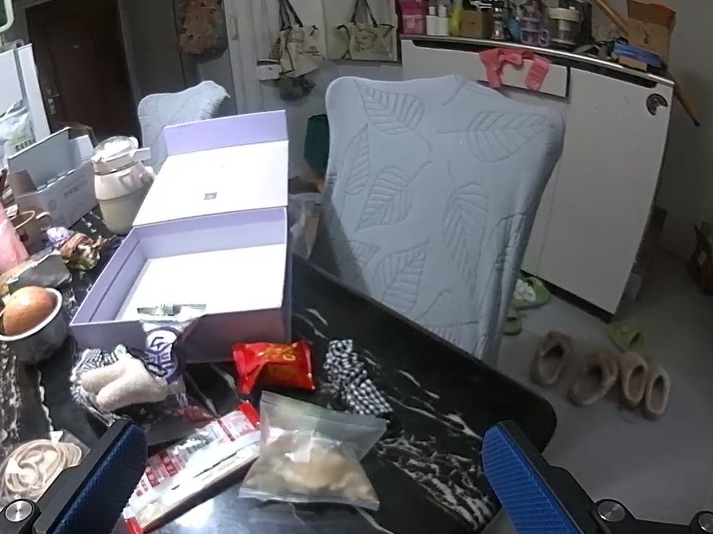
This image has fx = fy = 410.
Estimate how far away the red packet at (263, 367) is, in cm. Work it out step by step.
True size: about 6.7 cm
Endpoints: (235, 370), (311, 363)
Size in pixels = sqrt((311 - 235)^2 + (370 - 363)^2) = 76 px
Distance = focal length * true size / size in pixels = 410 * 6.7 / 76 = 36.1 cm
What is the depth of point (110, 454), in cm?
8.9
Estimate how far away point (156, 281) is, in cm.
51.1
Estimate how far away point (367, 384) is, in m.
0.32
